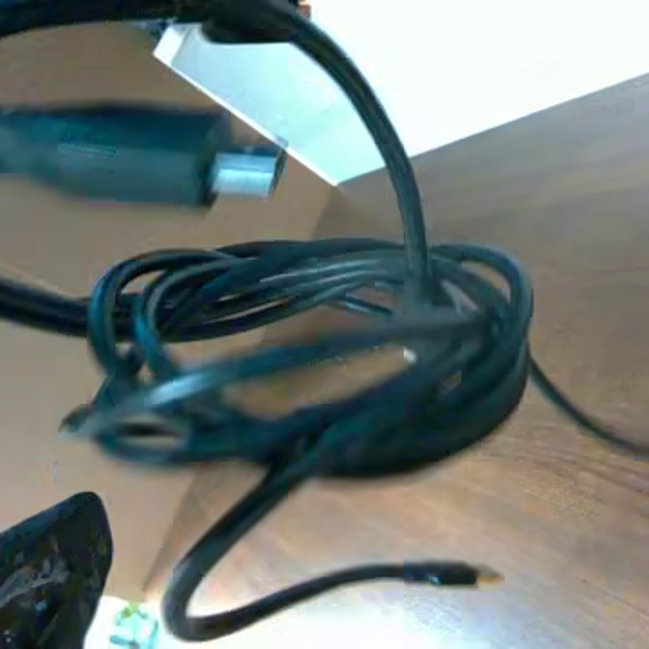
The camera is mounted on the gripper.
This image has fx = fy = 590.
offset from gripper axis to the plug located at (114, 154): left 0.042 m, up 0.058 m
